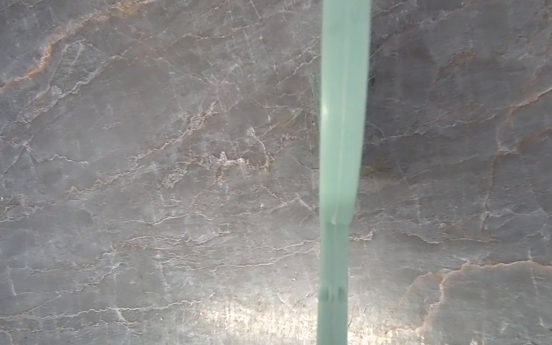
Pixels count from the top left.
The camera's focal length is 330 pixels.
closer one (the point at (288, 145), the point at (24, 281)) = point at (288, 145)
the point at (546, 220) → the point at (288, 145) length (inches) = 6.3
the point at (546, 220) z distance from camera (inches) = 6.4
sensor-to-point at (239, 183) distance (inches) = 9.1
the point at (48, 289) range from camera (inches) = 11.2
